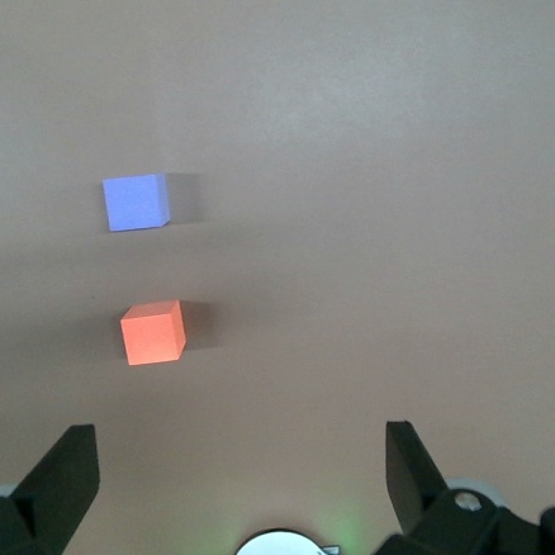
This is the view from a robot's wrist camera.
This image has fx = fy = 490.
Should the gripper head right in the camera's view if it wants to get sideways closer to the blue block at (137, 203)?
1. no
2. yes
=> 1.
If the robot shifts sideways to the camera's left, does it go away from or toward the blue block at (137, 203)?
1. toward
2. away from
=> 1.
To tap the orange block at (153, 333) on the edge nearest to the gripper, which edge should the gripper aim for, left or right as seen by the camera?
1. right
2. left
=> 1.
